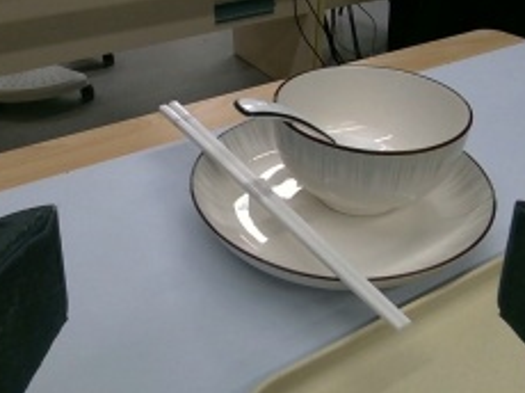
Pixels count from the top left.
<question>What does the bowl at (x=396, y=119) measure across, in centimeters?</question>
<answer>9.8 centimeters.</answer>
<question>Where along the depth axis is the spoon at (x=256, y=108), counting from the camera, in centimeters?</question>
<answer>25.7 centimeters.</answer>
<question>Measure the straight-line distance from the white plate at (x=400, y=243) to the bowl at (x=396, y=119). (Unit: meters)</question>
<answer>0.087 meters.</answer>
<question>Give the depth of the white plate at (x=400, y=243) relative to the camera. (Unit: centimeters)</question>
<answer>28.8 centimeters.</answer>
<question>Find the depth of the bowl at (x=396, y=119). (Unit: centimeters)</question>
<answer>32.6 centimeters.</answer>
